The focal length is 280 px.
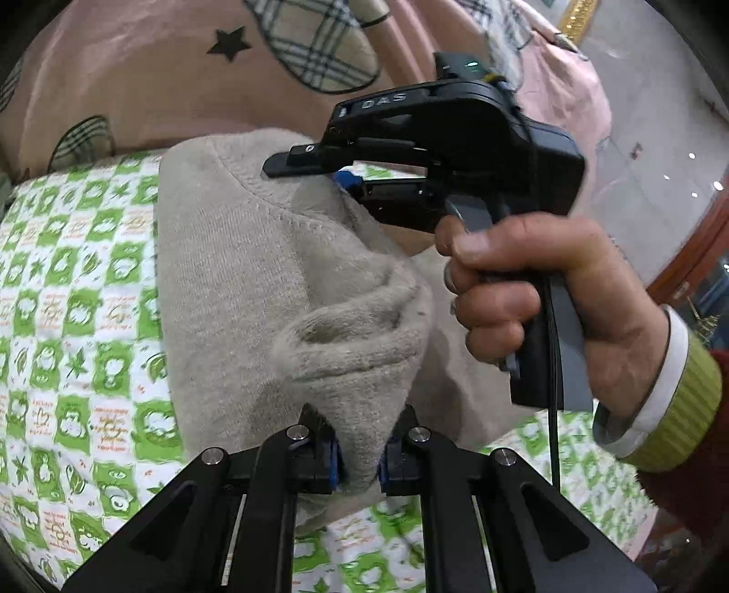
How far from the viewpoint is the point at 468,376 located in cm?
18.5

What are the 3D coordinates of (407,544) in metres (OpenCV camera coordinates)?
(0.031, 0.151, 0.129)

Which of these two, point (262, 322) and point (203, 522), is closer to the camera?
point (203, 522)

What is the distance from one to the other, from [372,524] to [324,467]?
12.0 cm

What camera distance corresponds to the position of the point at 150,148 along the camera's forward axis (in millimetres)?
243

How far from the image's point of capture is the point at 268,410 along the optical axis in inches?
4.07

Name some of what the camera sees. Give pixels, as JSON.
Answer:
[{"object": "beige knit sweater", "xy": [255, 283]}, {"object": "star", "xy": [229, 44]}, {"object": "green-and-white checked sheet", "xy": [78, 319]}]

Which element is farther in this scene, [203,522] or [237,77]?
[237,77]

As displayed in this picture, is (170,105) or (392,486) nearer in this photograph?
(392,486)

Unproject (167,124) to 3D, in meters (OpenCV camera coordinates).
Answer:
(-0.232, -0.220, 0.229)

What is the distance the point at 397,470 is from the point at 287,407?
0.06 metres

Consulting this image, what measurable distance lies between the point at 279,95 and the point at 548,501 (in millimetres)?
383

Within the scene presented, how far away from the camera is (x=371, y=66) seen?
0.24 m

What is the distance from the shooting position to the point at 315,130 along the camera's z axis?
302mm

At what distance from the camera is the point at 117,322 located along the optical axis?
144 millimetres

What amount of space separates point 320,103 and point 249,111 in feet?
0.28

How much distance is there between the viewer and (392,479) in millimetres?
62

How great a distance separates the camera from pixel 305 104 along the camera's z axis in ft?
0.88
